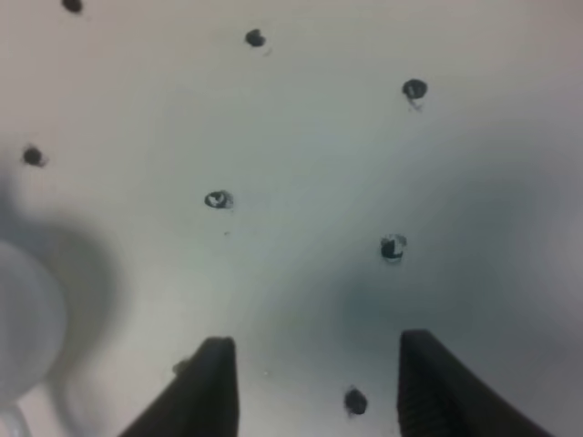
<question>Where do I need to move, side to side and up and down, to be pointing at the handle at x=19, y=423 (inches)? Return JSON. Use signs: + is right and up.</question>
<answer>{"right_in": -4.7, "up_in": -3.7}</answer>
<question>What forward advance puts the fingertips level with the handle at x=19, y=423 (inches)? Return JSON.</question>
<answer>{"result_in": 3.4}</answer>
